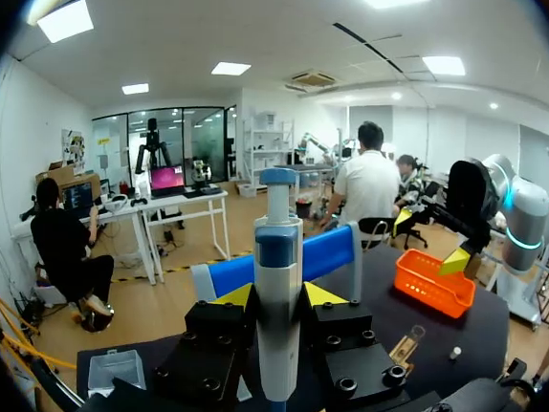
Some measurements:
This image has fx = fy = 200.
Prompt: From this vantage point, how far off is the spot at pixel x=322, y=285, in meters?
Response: 0.584 m.

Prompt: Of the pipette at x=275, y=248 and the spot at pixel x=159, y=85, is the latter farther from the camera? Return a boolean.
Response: True

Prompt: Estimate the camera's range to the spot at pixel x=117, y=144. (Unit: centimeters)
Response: 393.8 cm.

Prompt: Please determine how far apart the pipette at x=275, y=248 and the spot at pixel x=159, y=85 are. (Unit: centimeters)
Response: 479.9 cm.

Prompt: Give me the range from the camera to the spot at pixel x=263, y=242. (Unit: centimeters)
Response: 8.8 cm.

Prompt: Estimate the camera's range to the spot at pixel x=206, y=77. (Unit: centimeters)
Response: 338.6 cm.

